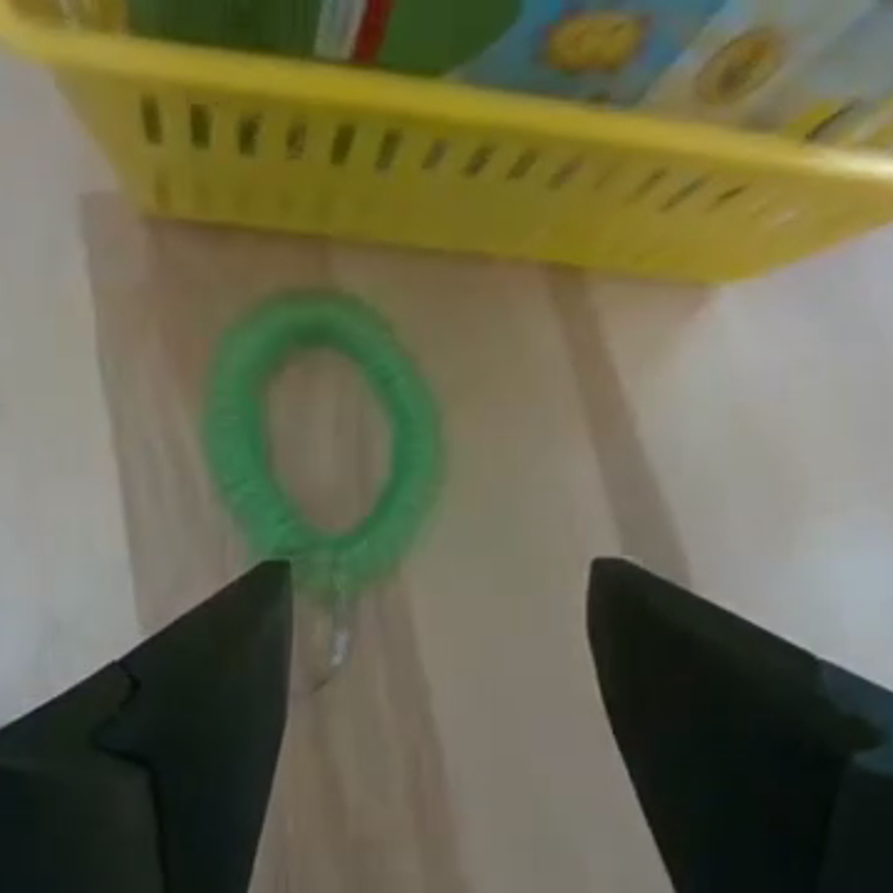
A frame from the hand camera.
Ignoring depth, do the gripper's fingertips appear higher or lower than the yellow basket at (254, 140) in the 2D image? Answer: lower
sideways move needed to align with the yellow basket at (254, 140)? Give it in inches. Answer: left by 1.1 in
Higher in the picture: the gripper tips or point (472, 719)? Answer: the gripper tips
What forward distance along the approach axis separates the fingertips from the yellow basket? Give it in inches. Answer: approximately 1.4 in
